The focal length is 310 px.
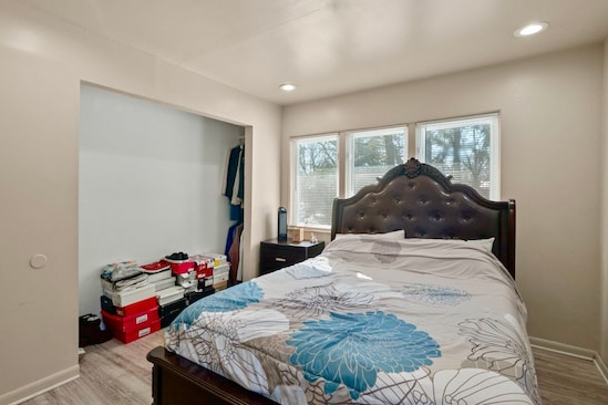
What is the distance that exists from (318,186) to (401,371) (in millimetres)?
2933

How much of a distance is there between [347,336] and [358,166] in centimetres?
256

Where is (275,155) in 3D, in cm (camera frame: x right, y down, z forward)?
(-38, -61, 401)

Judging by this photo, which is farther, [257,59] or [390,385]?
[257,59]

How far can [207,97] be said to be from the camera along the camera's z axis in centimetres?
305

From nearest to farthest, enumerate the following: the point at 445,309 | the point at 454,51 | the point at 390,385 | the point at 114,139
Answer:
the point at 390,385 < the point at 445,309 < the point at 454,51 < the point at 114,139

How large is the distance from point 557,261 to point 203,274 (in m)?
3.29

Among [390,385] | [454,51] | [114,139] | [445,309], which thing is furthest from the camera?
[114,139]

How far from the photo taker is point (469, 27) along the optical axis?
86.3 inches

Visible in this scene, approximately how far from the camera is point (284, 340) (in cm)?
126

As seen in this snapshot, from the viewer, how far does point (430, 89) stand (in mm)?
3123

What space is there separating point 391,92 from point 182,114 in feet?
7.96

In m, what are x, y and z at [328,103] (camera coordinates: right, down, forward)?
(0.28, -1.19, 3.74)

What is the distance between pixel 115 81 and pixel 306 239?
2534 mm

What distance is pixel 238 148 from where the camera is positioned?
421cm

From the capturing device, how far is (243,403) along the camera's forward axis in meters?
1.20

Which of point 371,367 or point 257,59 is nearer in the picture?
point 371,367

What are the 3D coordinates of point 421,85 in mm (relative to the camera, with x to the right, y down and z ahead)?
(1161, -1170, 3171)

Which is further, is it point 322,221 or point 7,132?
point 322,221

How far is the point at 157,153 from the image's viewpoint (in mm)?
3434

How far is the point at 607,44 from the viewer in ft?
7.87

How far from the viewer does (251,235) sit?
12.0 ft

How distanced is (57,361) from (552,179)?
3940 millimetres
